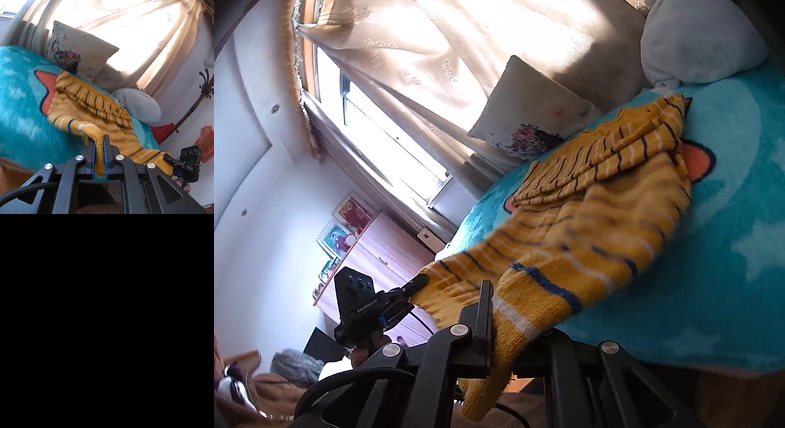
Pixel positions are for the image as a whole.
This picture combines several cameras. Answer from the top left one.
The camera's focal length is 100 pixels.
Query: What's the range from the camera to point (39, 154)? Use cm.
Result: 15.0 centimetres.
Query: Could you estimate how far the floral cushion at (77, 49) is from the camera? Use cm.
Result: 43.2 centimetres.
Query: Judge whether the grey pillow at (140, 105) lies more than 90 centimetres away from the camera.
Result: No.
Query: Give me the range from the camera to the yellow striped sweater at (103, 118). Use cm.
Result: 36.2 centimetres.
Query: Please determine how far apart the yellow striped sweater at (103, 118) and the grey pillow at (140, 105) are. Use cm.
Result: 36.9 centimetres.
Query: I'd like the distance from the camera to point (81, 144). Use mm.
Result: 237 millimetres.
